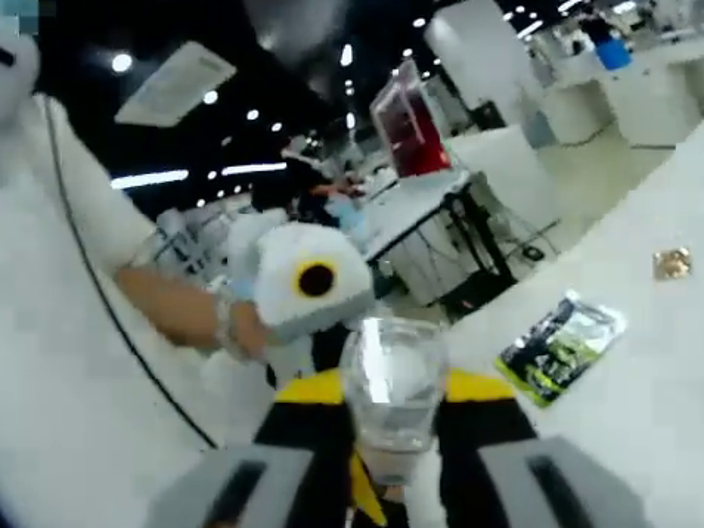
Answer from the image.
### Is the camera more than 0.6 metres away from the packet seen at <563, 344>? (Y/N)
N.

### Determine whether point <416, 300> is located at a distance greater than 1 metre from the camera. (Y/N)
Y.

### Find the distance between point <365, 406> and the camera. (in m)
Estimated at 0.089 metres.

### Please tell me the depth of point <589, 418> as seen from the camera. (in m)
I'd estimate 0.213 metres.

